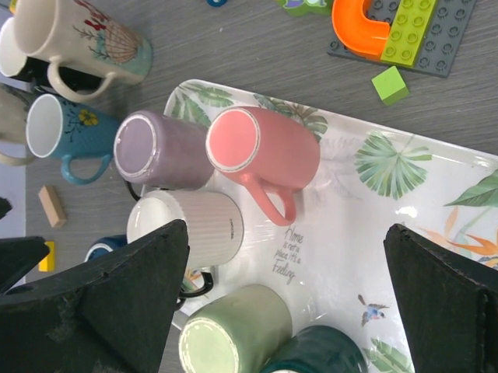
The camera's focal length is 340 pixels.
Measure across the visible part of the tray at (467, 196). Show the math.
Actual size ~ 21.3 cm
Edges: (319, 323), (372, 123)
Size in pixels = sqrt((372 - 319)**2 + (323 - 123)**2) = 207 px
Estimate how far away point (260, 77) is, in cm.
40.9
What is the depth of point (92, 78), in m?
0.47
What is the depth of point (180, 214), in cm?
32.5
